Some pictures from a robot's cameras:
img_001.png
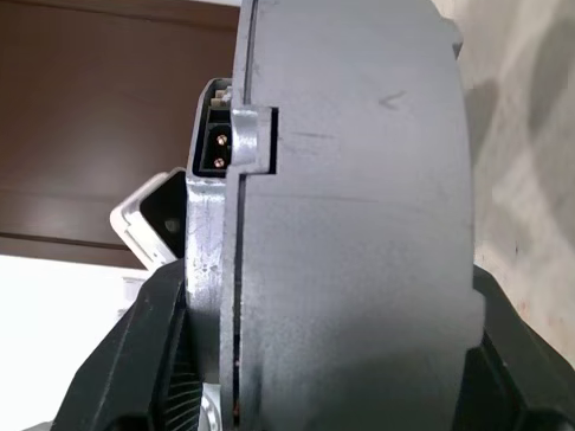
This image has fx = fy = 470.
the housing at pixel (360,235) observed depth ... 7 centimeters.
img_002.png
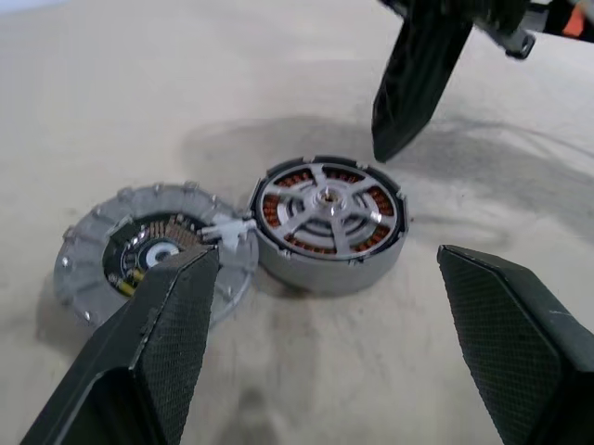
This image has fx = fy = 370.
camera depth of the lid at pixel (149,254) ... 16 centimeters.
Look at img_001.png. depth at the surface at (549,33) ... 15 centimeters.
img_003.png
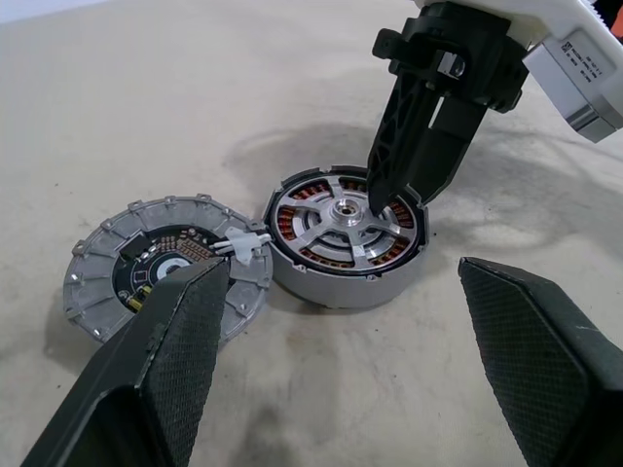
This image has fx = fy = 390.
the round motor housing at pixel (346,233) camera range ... 20 centimeters.
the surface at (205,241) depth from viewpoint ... 18 centimeters.
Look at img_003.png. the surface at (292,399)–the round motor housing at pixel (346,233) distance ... 8 centimeters.
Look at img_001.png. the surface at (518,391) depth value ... 6 centimeters.
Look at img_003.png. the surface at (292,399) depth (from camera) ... 15 centimeters.
